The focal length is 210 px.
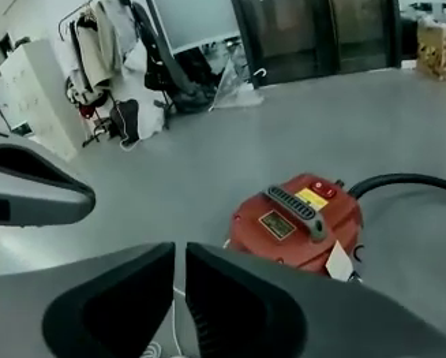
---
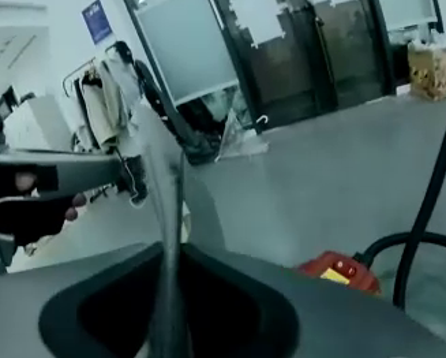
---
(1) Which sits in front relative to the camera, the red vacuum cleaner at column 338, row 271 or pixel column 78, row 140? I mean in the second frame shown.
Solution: The red vacuum cleaner at column 338, row 271
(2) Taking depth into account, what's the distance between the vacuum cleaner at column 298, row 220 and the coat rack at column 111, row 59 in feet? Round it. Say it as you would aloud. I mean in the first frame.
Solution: Six feet
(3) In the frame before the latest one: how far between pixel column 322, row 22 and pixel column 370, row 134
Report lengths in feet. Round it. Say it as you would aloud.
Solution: Five feet
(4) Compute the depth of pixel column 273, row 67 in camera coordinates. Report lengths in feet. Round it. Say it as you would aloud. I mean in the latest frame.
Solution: Seven feet
